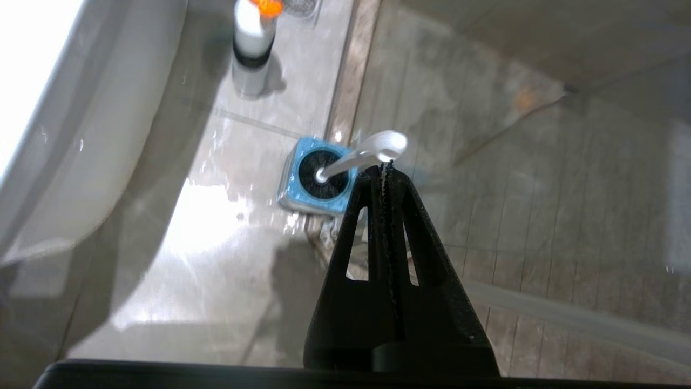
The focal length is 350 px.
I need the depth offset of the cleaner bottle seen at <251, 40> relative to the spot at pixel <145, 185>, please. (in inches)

-5.3 inches

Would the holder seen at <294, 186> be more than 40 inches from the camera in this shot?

no

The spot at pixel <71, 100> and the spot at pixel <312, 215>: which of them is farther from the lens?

the spot at pixel <312, 215>

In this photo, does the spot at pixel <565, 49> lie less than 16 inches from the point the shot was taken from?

no

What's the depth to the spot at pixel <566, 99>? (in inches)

36.0 inches

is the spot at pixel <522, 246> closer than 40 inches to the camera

yes

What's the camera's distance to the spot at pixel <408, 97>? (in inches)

30.3 inches

